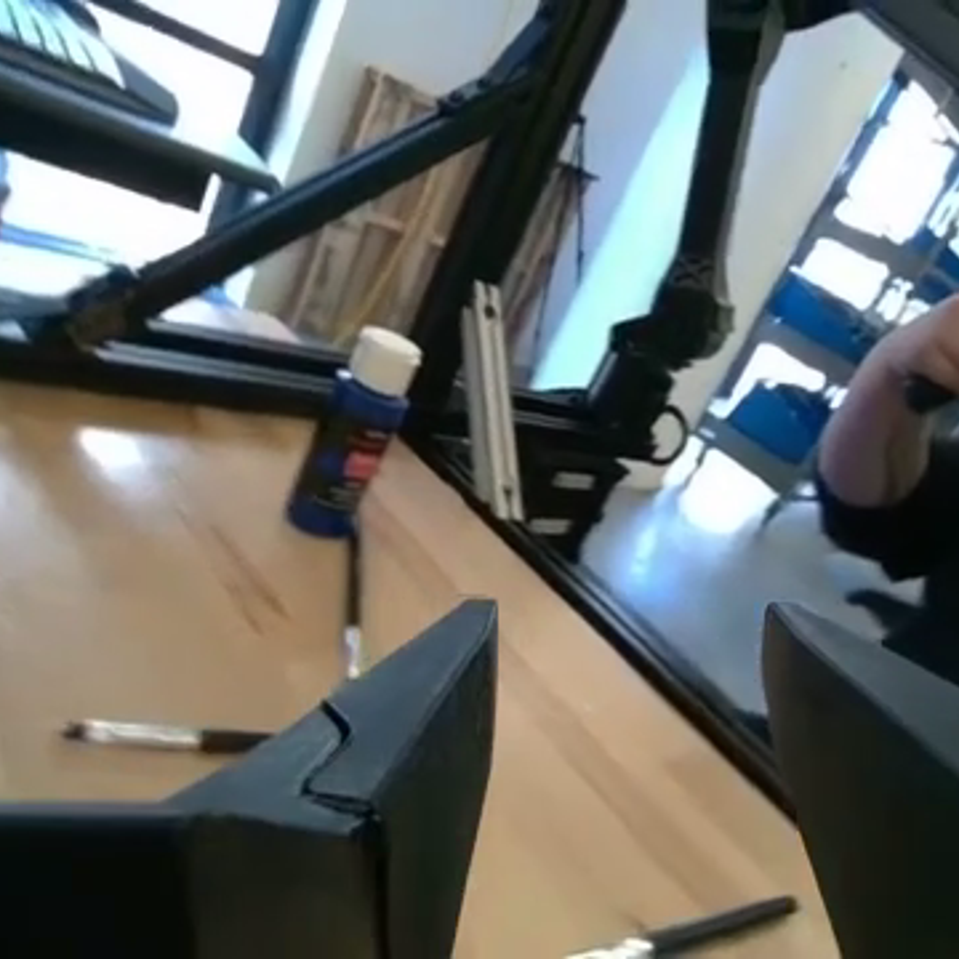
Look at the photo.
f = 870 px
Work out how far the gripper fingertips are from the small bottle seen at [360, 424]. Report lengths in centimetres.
29.8 centimeters
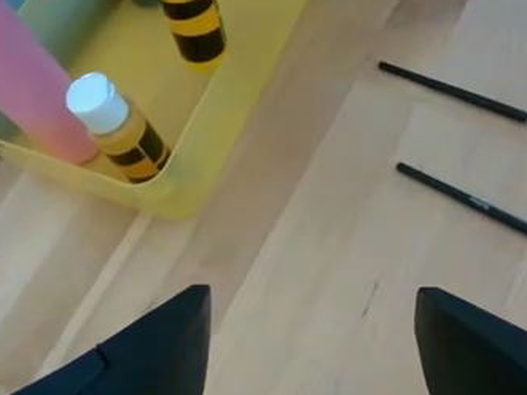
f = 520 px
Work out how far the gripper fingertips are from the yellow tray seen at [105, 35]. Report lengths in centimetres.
40.7 centimeters
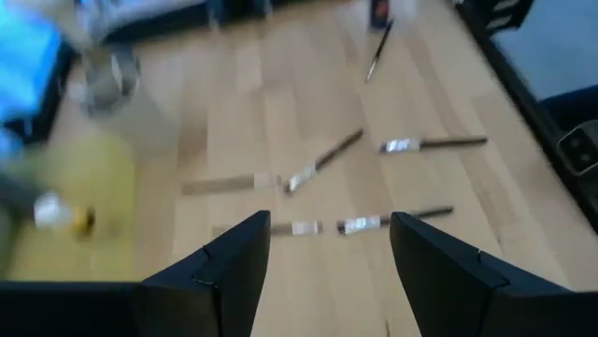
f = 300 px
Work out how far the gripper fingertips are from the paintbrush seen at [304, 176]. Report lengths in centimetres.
28.8 centimeters
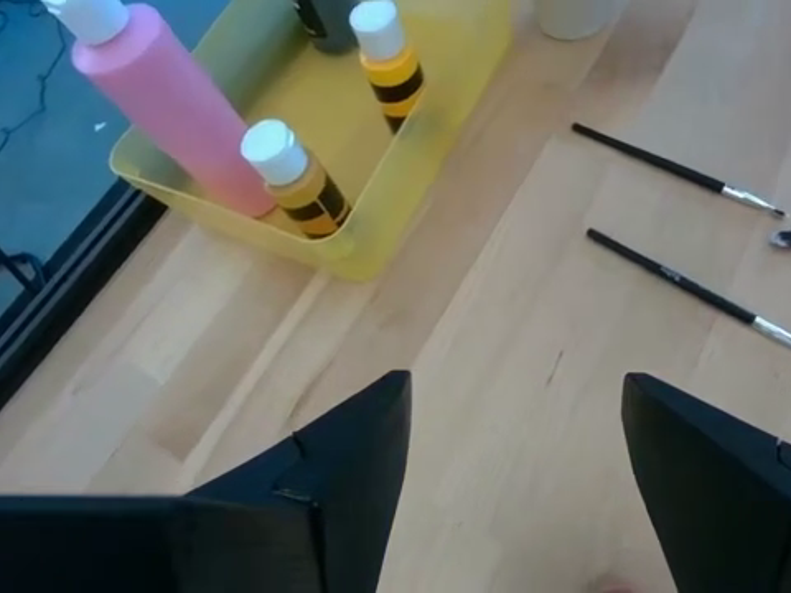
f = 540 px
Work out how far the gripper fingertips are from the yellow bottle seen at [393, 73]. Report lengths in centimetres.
26.3 centimeters
